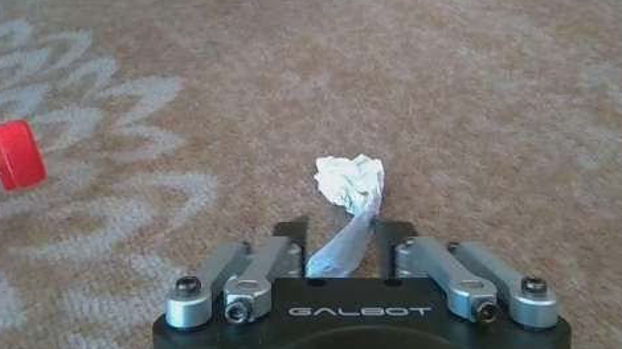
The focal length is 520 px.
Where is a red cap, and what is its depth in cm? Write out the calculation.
Position in the image: (15, 154)
Edges: (3, 123), (27, 187)
Apparent size = sqrt((27 - 3)^2 + (187 - 123)^2) = 68 px
True size: about 3.2 cm
Depth = focal length * true size / apparent size = 520 * 3.2 / 68 = 24.5 cm
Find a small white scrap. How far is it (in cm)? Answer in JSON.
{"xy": [351, 184], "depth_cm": 25.9}
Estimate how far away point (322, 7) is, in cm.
42.3
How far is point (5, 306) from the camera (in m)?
0.218
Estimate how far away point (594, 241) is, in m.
0.242
